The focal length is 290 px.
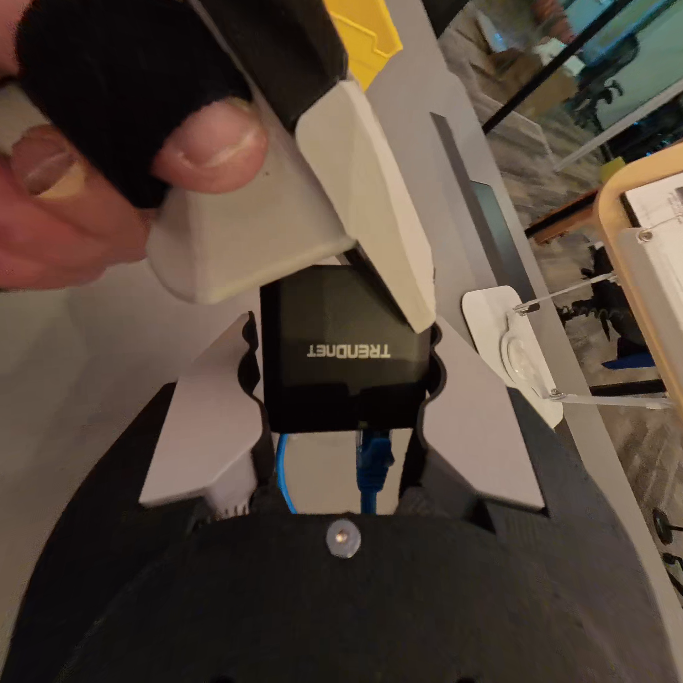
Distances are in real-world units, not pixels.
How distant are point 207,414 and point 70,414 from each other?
0.15 m

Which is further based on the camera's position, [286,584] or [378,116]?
[378,116]

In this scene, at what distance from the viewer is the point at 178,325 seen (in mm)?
204

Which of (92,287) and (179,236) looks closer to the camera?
(179,236)

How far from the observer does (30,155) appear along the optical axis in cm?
6.0

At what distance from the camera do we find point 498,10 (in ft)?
12.20

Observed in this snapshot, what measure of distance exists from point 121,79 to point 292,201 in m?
0.03

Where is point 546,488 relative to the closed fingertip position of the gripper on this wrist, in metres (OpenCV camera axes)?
(0.044, 0.046, -0.091)

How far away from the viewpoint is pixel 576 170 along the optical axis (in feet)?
12.25

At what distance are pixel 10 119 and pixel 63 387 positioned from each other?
15.1 cm

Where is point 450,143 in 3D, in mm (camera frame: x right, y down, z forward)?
(194, -351, 509)

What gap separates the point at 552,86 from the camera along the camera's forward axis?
2918 millimetres

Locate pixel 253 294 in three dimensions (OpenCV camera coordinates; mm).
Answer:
(-74, -39, 240)

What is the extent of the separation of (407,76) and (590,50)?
5990mm

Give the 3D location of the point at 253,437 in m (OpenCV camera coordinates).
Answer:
(-0.022, 0.024, 0.072)

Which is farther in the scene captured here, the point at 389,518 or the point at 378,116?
the point at 378,116

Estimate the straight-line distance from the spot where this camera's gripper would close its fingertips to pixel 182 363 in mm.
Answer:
124

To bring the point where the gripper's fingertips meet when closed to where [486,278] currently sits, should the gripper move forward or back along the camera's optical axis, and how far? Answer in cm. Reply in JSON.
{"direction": "forward", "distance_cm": 29.8}

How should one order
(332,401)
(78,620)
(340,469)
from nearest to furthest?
(78,620), (332,401), (340,469)

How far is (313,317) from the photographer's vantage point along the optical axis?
85mm

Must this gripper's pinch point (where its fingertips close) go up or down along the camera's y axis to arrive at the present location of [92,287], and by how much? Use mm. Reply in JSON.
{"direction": "up", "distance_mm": 20}

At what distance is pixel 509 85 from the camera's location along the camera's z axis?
3059mm

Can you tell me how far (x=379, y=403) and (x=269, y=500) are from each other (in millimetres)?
44

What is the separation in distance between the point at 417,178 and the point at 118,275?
0.40 m

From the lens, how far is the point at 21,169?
0.200ft

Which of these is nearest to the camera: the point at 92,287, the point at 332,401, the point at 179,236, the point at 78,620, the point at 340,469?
the point at 78,620

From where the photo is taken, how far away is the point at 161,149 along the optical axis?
51 millimetres
